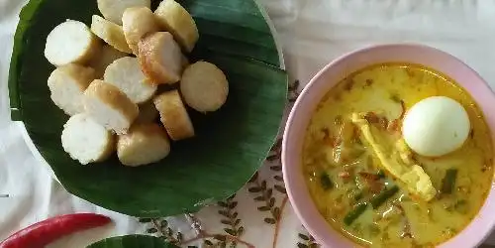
Query: Is it more than 57cm from the camera to the spot at pixel (87, 26)? (yes/no)
Result: Yes
Query: What's the z-distance of the boiled egg at (436, 126) from the camera? I need it in cm.
Result: Roughly 89.8cm from the viewpoint.
Query: Tell me how far into the scene the spot at pixel (448, 72) sits, measured from the camera. I need it in cm.
Result: Depth: 92.7cm.
Query: What's the length of the vector from the boiled egg at (436, 126) to the spot at pixel (448, 72)? I need it in cm.
Result: About 5.1cm.
Query: Can you estimate how far the spot at pixel (225, 68) is from the spot at pixel (371, 99)? I need it in cm.
Result: Roughly 12.0cm.
Query: Estimate the camera's range to the spot at pixel (371, 99). I need it in cm.
Result: Looks like 93.6cm.
